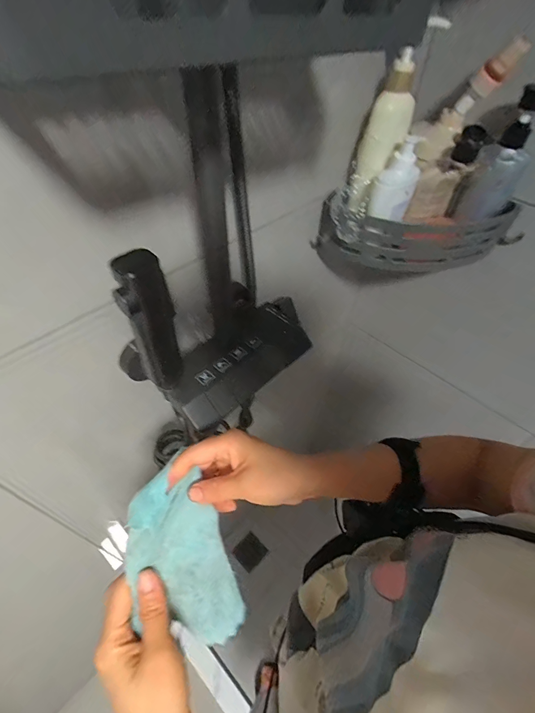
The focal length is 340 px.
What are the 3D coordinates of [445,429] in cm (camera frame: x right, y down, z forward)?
(44.9, 18.4, 86.3)

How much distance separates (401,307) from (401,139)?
1.308ft

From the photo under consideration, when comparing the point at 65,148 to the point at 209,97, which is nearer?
the point at 65,148

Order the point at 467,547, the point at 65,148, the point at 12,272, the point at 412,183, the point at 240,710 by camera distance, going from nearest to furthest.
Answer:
the point at 467,547, the point at 65,148, the point at 12,272, the point at 412,183, the point at 240,710

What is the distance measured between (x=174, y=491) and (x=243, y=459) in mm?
68

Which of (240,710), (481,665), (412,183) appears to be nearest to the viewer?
(481,665)

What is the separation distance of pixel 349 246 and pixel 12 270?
42.9cm

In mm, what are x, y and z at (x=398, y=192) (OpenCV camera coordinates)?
(186, -233, 487)

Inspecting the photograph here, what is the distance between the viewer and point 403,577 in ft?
0.840

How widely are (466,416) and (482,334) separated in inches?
8.16

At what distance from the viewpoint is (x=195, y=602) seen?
300 millimetres

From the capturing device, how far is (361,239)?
0.518m

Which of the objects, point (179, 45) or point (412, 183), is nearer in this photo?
point (179, 45)

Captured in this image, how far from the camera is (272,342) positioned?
0.475 meters

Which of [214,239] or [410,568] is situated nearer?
[410,568]

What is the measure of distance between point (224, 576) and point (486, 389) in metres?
0.725

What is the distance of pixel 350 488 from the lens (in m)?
0.345

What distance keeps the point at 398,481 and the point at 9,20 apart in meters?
0.446

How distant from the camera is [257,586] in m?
1.219

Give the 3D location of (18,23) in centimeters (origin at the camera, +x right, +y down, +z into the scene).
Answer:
(-15.2, -20.3, 20.8)

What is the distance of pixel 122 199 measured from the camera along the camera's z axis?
288 millimetres

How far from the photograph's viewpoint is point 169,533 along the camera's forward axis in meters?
0.283

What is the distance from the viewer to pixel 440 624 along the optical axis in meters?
0.208
